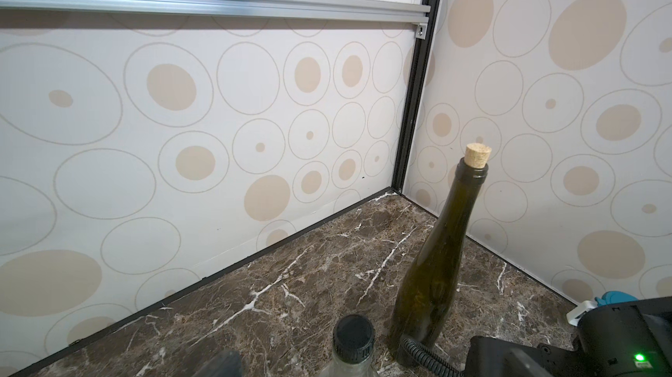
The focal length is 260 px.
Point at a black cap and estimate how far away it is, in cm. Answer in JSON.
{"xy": [354, 339], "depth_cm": 17.0}
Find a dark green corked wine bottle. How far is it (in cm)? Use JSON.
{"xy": [435, 274], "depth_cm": 31.2}
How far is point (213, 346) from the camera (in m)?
0.420
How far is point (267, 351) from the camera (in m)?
0.423
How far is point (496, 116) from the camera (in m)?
0.601
